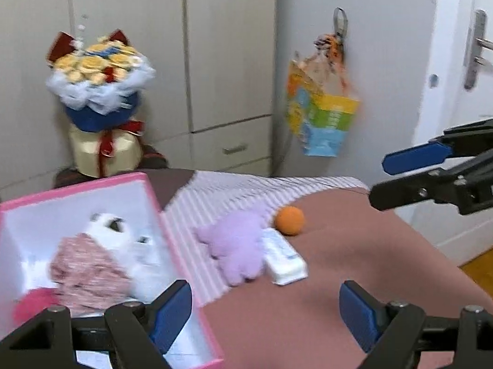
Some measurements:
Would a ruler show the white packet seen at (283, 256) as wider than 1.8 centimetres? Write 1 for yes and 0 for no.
1
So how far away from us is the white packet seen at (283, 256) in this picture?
42.9 centimetres
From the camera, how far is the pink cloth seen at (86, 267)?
31.4 centimetres
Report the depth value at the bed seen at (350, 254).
46.8 centimetres
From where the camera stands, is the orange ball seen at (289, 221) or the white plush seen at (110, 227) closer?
the white plush
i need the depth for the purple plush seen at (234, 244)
41.9 centimetres
